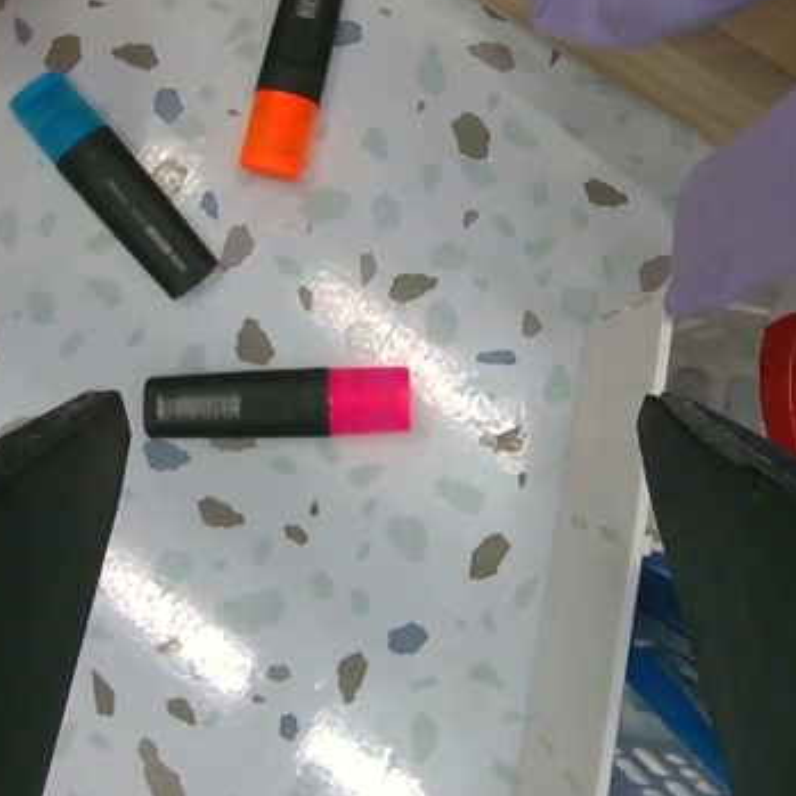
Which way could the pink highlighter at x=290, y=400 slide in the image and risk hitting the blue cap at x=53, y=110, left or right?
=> Left
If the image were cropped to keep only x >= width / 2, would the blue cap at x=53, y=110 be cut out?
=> Yes
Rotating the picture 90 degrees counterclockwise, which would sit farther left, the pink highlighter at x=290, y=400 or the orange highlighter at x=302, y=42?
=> The orange highlighter
